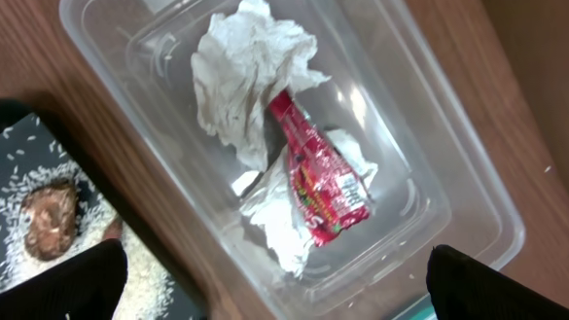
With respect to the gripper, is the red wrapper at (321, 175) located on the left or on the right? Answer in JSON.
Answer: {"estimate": "right"}
